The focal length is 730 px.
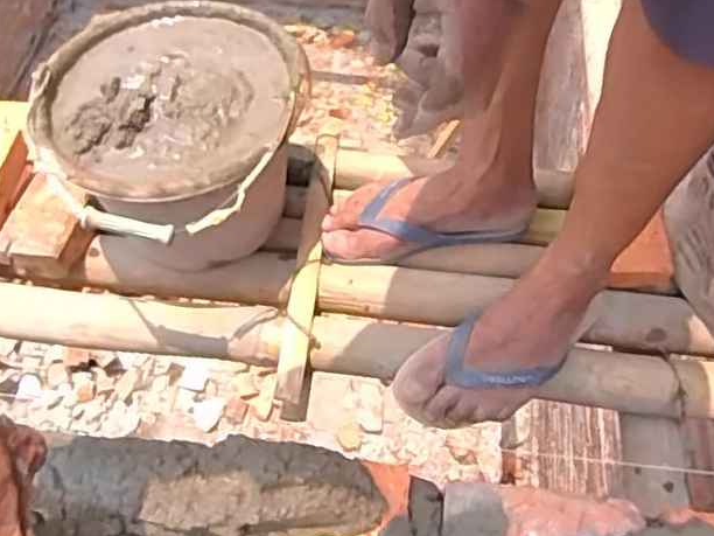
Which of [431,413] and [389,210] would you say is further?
[389,210]

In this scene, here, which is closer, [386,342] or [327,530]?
[327,530]

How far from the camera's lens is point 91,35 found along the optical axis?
0.795 m

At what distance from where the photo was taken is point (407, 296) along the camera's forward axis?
85.1 cm

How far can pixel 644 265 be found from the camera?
820 millimetres

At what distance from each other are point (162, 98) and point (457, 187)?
1.093 feet

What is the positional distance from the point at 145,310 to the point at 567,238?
0.464 m

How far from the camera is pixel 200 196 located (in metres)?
0.660

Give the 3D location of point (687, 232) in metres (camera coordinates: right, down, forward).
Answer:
(0.376, -0.040, 0.823)

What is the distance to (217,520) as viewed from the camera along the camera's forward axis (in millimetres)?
550

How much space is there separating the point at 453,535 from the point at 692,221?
1.548 feet

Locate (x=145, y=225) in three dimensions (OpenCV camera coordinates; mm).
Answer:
(-186, -37, 639)

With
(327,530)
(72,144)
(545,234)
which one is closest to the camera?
(327,530)

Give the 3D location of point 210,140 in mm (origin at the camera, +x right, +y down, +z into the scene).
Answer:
(-143, -124, 708)

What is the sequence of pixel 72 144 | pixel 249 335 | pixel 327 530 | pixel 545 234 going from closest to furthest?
1. pixel 327 530
2. pixel 72 144
3. pixel 249 335
4. pixel 545 234

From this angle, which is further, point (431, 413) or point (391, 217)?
point (391, 217)

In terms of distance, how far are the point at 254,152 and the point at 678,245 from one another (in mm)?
493

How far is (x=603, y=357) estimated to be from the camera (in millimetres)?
771

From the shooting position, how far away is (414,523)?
0.588 m

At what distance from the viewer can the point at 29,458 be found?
1.298 feet

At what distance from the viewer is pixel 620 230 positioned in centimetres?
63.2

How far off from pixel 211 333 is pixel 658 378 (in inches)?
18.89

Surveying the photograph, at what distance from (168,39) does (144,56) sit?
1.41 inches
